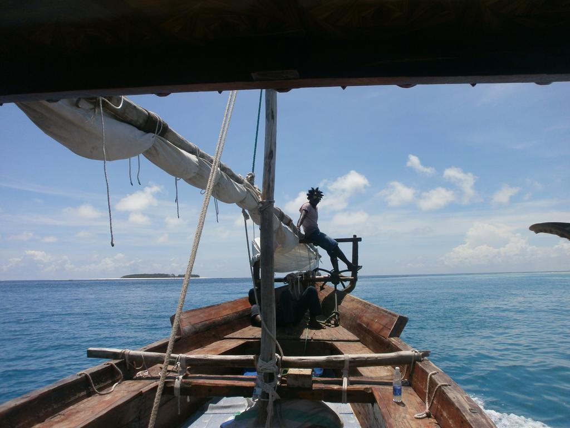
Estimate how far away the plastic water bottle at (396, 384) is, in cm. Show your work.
Endpoints: (397, 366), (397, 403)
Physical span ~ 31.6 cm
Span in pixels = 403 - 366 = 37 px
Focal length ~ 350 px
Distance from the camera = focal length * physical span / span in pixels = 350 * 31.6 / 37 = 298.9 cm
